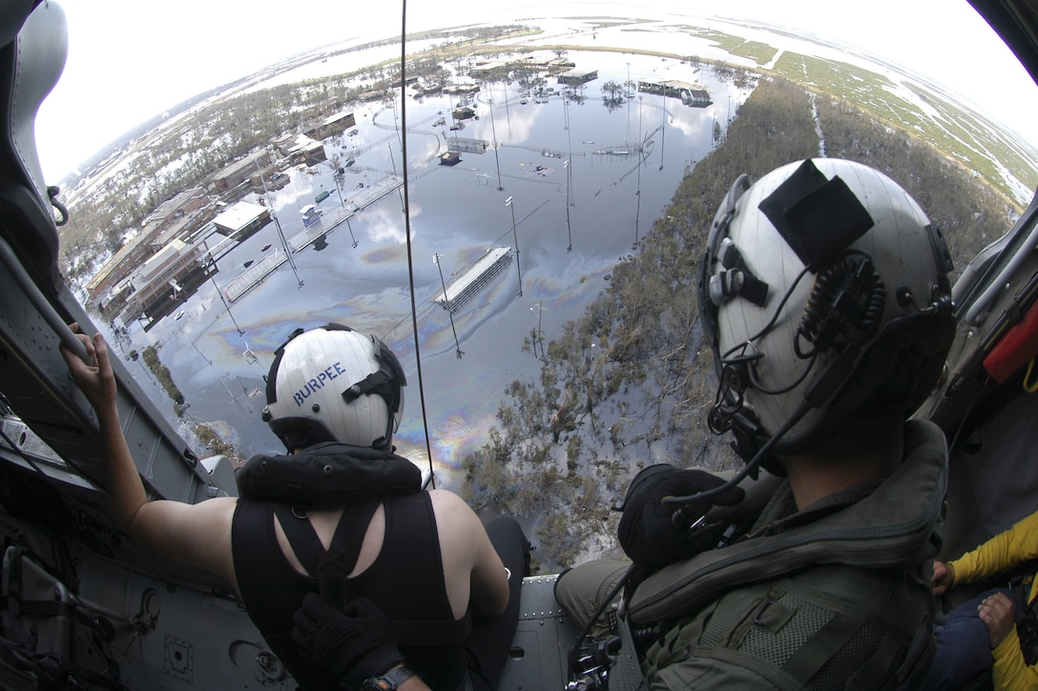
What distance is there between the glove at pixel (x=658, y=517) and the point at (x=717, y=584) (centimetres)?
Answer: Close to 11.9 cm.
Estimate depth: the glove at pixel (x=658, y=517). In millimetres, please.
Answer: Depth: 718 mm.
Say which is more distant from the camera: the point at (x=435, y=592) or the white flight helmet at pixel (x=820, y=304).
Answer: The point at (x=435, y=592) is more distant.
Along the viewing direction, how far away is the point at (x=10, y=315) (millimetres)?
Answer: I'd estimate 882 mm.
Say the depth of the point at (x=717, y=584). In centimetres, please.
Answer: 61.1 cm.
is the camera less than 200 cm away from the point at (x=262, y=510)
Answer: Yes.
